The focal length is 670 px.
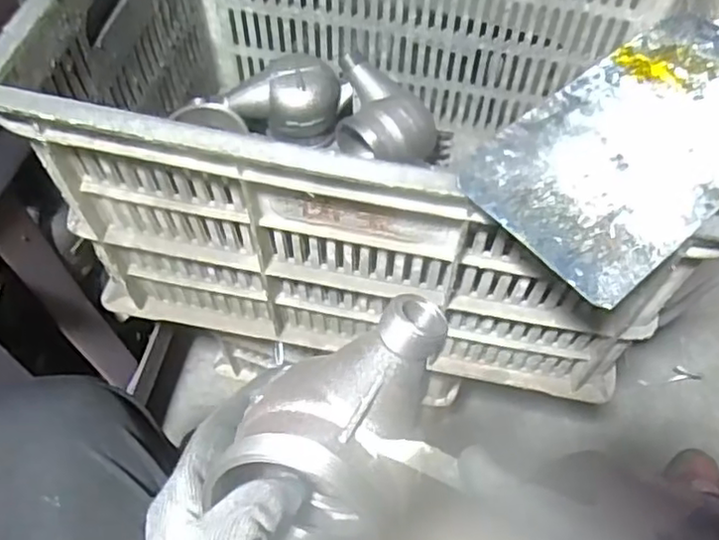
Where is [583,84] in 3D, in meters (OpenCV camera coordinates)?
(0.140, -0.116, 0.411)

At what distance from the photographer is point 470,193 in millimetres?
368

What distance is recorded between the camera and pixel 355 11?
637 mm

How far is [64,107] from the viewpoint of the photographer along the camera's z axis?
0.390m

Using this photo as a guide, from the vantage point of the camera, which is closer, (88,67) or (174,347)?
(88,67)

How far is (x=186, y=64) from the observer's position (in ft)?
2.133

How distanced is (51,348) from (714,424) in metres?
0.773

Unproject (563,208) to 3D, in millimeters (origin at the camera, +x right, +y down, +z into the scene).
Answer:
(112, -33, 361)

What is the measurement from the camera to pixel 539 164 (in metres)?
0.377

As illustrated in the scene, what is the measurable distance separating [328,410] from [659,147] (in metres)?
0.253

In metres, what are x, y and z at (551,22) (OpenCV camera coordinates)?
(0.176, -0.227, 0.603)

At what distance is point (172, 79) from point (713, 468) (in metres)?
0.732

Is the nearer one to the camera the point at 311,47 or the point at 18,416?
the point at 18,416

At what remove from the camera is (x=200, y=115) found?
608mm

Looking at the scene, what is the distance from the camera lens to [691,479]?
0.747 metres

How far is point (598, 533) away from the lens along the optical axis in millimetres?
222

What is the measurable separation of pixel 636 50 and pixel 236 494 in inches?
14.19

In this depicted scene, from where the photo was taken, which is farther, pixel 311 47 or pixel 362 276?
pixel 311 47

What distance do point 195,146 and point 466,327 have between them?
262mm

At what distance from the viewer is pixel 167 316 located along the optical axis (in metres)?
0.614

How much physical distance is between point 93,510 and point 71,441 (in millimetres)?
40

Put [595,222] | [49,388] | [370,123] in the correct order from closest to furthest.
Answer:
[595,222]
[49,388]
[370,123]

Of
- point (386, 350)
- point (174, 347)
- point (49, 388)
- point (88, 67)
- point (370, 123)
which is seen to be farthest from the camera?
point (174, 347)
